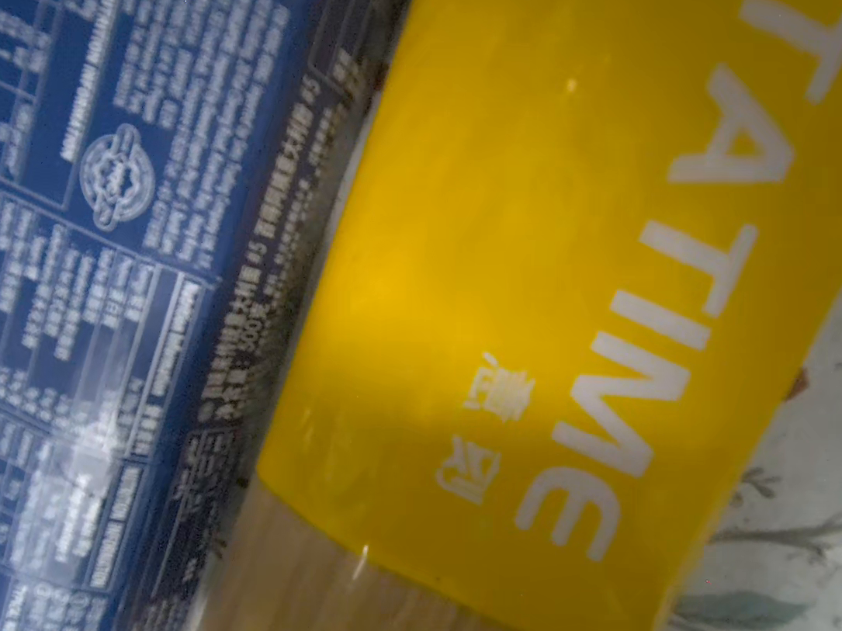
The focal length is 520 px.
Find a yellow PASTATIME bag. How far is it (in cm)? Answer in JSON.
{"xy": [665, 91], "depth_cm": 7.3}
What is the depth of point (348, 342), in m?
0.089
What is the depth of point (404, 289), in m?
0.085
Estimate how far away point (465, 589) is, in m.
0.087
